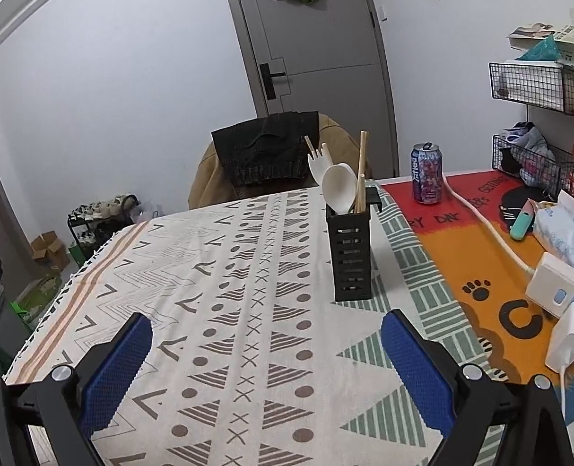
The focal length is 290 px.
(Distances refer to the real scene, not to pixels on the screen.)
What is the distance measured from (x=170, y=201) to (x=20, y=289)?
1.89 meters

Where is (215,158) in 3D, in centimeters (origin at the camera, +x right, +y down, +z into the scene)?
(-20.2, -21.5, 79.6)

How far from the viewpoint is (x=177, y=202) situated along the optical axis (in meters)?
2.01

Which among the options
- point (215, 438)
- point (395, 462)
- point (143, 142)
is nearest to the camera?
point (395, 462)

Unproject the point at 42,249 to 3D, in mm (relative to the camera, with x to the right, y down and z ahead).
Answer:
(-2305, 170, 2035)

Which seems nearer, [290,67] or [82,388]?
[82,388]

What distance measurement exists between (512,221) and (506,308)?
9.27 inches

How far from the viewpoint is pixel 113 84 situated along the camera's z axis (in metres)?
1.53

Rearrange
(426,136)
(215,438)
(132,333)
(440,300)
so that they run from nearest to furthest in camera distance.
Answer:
(132,333), (215,438), (440,300), (426,136)

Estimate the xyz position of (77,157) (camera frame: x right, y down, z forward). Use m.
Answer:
(-1.609, -0.587, 1.769)

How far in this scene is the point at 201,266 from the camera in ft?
1.58

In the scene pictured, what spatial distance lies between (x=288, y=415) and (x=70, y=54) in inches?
95.29

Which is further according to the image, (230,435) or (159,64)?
(159,64)

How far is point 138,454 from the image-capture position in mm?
200

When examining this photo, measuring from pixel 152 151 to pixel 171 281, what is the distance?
1666 mm

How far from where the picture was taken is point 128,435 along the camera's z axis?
0.22 metres

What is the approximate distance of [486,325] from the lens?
0.903ft

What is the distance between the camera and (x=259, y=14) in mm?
1398

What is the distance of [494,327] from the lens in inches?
10.60

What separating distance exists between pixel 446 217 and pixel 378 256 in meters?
0.19

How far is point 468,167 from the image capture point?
39.82 inches

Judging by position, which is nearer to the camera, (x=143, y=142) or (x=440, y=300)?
(x=440, y=300)

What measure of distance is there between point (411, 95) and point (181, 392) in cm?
166.8
